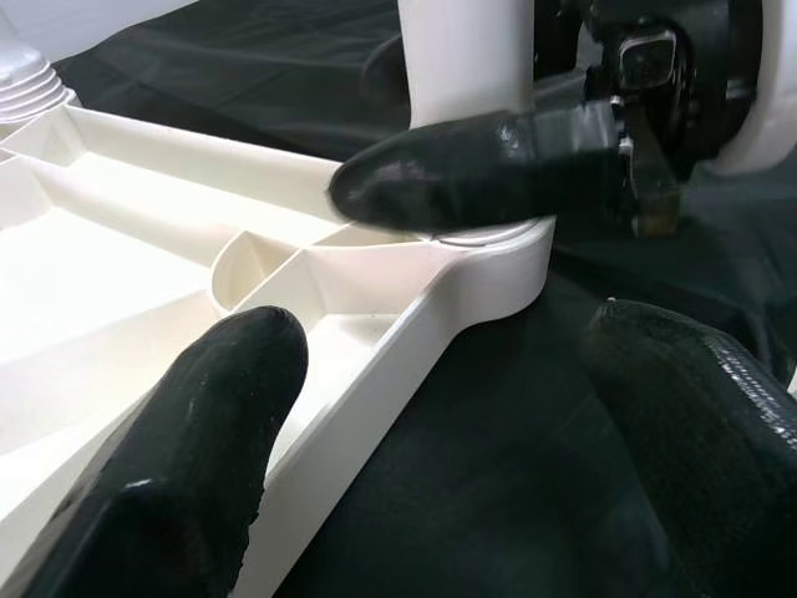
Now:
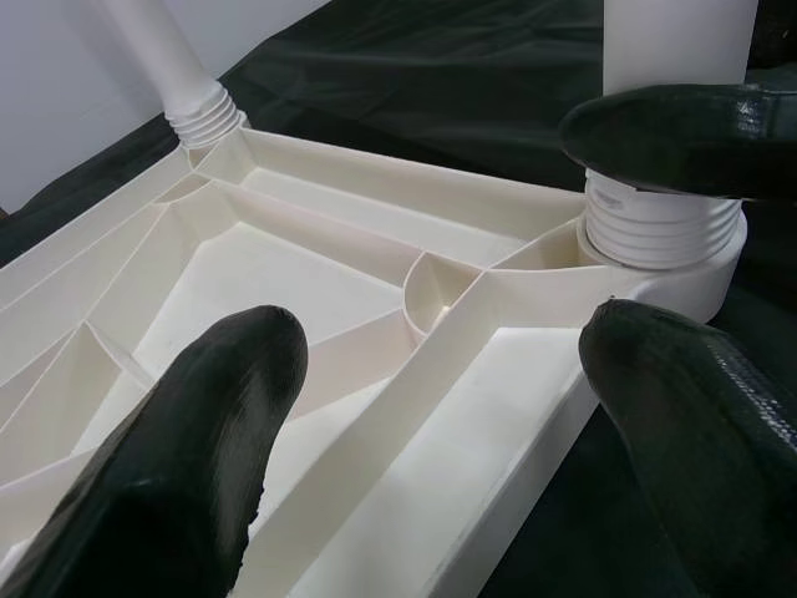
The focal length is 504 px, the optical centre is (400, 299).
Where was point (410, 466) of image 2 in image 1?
hidden
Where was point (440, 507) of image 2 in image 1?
hidden
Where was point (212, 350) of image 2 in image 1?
on the gripper
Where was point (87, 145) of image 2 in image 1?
out of view
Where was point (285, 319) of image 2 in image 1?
on the gripper
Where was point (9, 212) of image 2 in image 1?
out of view
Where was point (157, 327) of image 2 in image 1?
out of view
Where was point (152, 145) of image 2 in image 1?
out of view
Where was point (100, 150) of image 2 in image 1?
out of view
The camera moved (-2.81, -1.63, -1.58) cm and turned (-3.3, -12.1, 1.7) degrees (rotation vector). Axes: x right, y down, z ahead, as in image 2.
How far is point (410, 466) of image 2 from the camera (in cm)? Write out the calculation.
Same point in image 1: hidden, so can't triangulate
Estimated depth: about 16.4 cm
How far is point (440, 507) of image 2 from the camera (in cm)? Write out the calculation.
Same point in image 1: hidden, so can't triangulate
Estimated depth: about 14.8 cm
